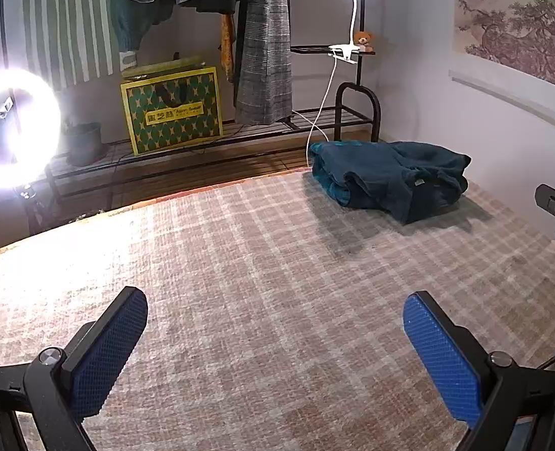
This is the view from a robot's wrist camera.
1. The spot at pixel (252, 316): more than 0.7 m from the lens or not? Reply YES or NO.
NO
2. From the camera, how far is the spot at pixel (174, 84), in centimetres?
Depth: 98.9 cm.
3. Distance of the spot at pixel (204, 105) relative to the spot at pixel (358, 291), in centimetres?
Roughly 91.7 cm in a straight line.
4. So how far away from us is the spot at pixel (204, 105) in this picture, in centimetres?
It's roughly 106.3 cm from the lens.
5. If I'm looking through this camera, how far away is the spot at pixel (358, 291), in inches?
Roughly 16.9 in.
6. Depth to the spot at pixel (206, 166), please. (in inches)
Depth: 55.8 in.
